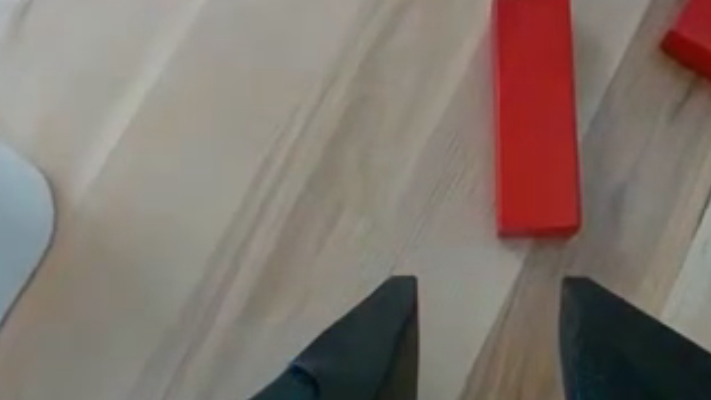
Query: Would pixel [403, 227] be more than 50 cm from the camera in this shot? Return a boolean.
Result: False
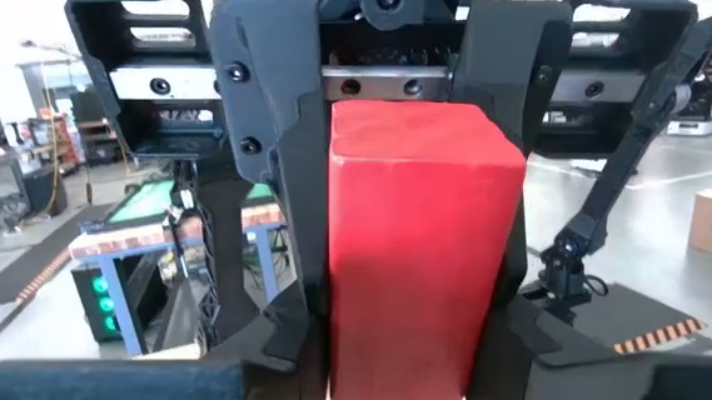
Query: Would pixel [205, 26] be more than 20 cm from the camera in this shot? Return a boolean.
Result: False
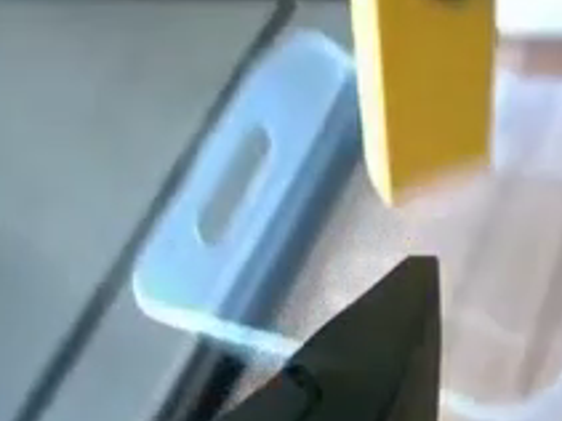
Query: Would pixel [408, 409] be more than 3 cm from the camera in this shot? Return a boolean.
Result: True
